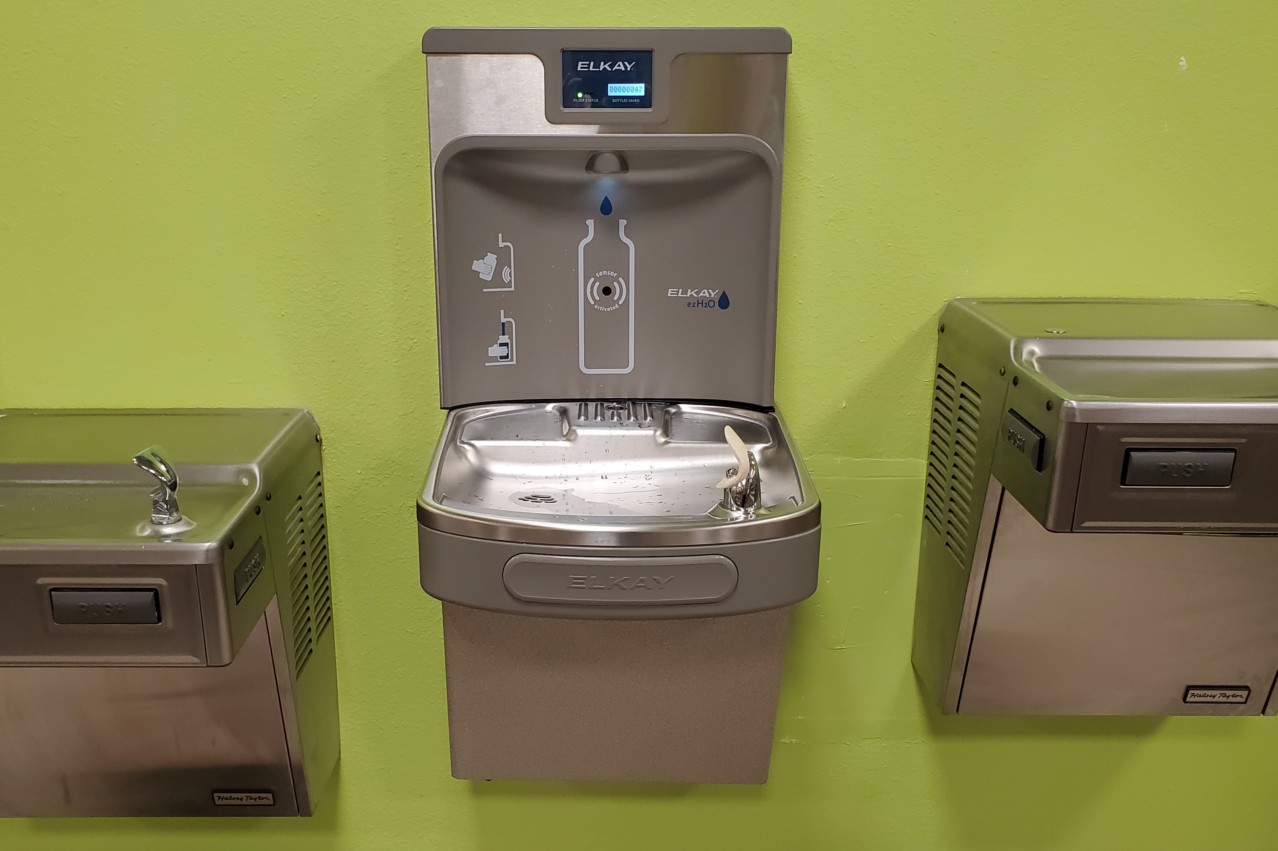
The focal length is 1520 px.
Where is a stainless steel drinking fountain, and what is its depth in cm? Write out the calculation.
Position in the image: (612, 403)
Endpoints: (602, 29), (617, 777)
Size in pixels = √((617 − 602)² + (777 − 29)²) = 748 px
Actual size ≈ 95.7 cm
Distance = focal length × actual size ÷ size in pixels = 1520 × 95.7 ÷ 748 = 194.5 cm
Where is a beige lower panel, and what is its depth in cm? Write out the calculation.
Position in the image: (612, 698)
Endpoints: (449, 695), (776, 698)
Size in pixels = √((776 − 449)² + (698 − 695)²) = 327 px
Actual size ≈ 43.0 cm
Distance = focal length × actual size ÷ size in pixels = 1520 × 43.0 ÷ 327 = 199.9 cm
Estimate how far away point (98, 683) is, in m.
2.012
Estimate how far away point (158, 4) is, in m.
1.922
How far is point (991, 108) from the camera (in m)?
1.982
